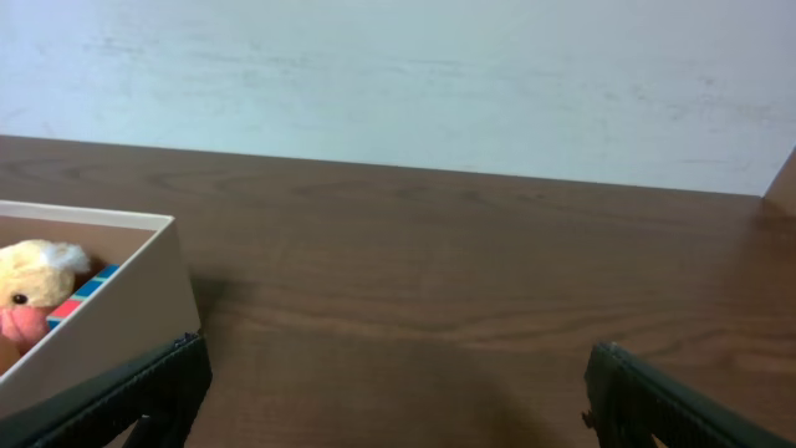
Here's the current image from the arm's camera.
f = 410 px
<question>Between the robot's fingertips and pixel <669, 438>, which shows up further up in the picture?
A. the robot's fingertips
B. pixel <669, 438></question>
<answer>A. the robot's fingertips</answer>
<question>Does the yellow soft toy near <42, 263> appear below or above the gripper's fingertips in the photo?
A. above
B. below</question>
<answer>A. above</answer>
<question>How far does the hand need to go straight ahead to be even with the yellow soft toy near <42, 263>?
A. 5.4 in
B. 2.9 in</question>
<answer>A. 5.4 in</answer>
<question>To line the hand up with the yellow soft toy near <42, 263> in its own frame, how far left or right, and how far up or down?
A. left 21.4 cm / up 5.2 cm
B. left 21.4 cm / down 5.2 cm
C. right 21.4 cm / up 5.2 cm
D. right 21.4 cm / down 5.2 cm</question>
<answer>B. left 21.4 cm / down 5.2 cm</answer>
